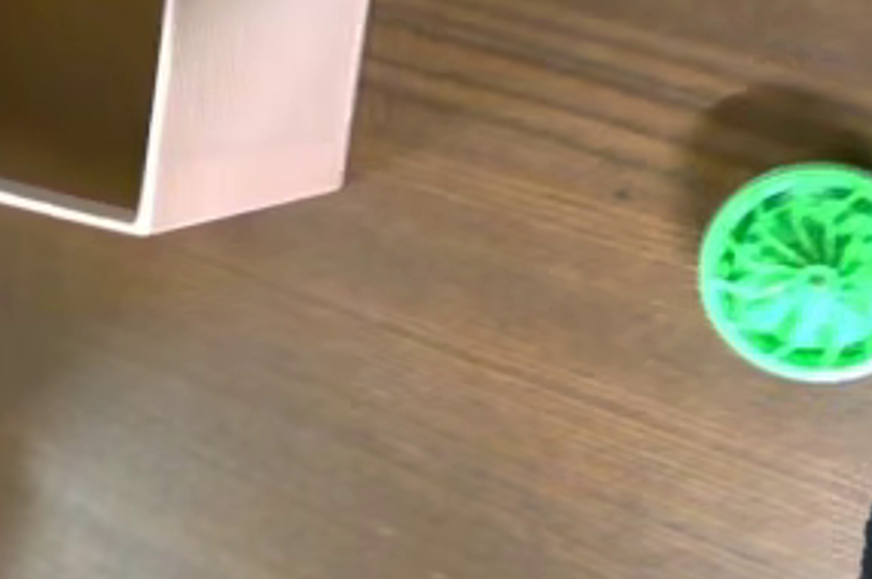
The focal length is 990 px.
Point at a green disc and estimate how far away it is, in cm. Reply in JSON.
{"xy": [821, 248], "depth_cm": 23.1}
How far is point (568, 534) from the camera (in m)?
0.287
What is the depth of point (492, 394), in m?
0.293
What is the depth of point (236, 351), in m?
0.328
